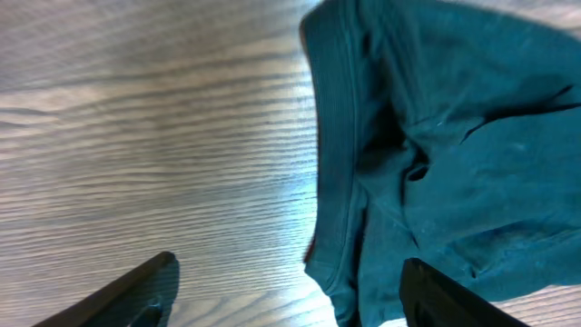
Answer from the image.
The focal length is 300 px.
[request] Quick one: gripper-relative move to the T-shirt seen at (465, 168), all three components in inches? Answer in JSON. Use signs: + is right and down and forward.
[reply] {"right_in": 3.6, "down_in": -0.1, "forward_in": 2.6}
